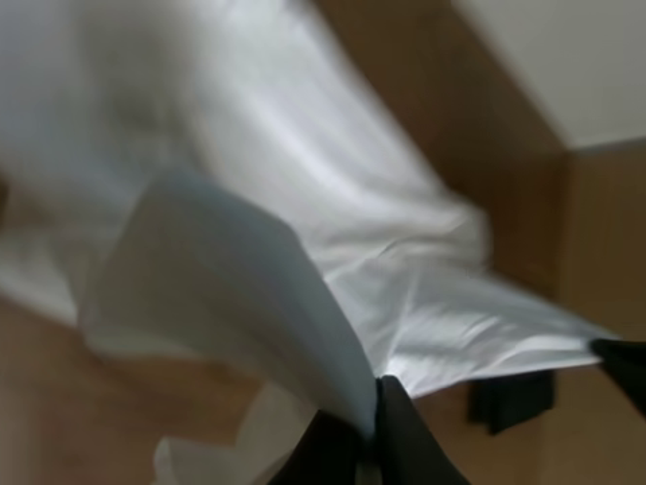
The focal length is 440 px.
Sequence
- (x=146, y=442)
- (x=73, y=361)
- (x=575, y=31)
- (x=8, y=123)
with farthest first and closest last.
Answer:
(x=575, y=31)
(x=146, y=442)
(x=73, y=361)
(x=8, y=123)

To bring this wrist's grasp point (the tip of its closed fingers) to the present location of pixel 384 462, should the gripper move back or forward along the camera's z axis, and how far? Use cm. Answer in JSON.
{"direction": "back", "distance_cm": 3.0}

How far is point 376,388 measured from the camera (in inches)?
3.38

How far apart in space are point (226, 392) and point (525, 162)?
2.208 ft

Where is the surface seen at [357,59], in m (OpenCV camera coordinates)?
(0.041, -0.212, 0.506)

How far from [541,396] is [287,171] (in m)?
0.60

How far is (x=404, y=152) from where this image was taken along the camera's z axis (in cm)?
54.1

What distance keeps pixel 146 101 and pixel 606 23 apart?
65.7cm

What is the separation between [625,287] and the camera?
2.516 feet

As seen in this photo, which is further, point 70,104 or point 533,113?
point 533,113

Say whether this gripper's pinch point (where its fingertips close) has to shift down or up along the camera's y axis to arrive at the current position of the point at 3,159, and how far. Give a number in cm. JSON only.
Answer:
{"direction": "up", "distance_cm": 8.4}

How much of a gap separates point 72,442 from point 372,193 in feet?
1.15

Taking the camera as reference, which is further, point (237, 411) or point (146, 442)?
point (237, 411)

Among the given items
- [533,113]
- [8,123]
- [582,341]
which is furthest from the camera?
[533,113]

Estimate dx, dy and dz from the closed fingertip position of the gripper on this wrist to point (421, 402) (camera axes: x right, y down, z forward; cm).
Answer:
(12.3, 17.8, 47.5)

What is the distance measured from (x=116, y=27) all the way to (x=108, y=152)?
94 millimetres

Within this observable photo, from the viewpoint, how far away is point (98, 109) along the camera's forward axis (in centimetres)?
31.5

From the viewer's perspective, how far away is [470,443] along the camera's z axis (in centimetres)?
64.1

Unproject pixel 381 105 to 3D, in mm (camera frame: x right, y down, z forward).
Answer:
(73, -168, 532)

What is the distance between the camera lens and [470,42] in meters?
0.67

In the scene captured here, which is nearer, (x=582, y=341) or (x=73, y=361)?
(x=73, y=361)

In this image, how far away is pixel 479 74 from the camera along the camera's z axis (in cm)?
68.7

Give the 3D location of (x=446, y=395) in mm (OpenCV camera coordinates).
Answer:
(175, 217, 604)

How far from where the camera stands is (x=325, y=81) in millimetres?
458

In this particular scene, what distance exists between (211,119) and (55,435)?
0.26 m

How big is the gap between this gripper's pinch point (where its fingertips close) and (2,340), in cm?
29.2

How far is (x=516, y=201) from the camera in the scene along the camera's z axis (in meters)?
0.76
